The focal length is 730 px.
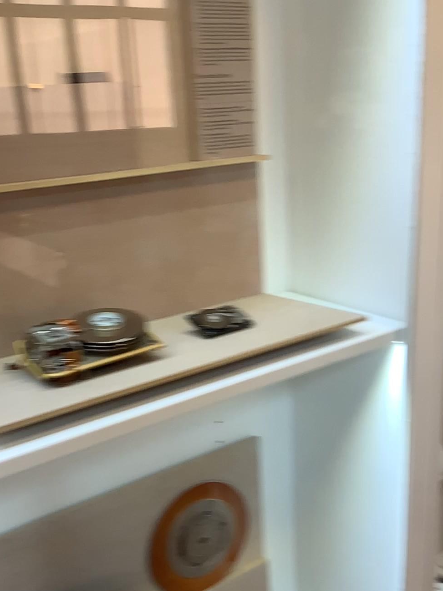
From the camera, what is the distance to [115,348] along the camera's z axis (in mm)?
1156

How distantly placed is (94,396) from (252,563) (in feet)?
2.92

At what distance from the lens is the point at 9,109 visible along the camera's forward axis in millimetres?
1186

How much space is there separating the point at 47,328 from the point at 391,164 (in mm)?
677

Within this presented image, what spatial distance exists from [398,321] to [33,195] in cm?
69

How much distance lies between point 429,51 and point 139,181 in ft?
1.80

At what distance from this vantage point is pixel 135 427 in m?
1.08

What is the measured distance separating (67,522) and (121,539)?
0.15 m

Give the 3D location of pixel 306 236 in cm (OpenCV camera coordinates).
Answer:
(18, -13, 157)

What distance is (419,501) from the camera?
56.7 inches

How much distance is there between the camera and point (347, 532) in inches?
64.7

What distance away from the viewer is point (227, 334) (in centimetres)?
127

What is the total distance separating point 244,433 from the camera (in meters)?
1.65

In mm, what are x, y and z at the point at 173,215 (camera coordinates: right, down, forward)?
(-93, -154, 1407)

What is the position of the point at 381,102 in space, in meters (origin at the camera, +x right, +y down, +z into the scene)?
(0.29, -0.35, 1.35)

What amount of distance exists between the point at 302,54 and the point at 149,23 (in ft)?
1.06

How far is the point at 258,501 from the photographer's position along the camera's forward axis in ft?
5.60

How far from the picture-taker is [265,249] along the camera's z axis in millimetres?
1539
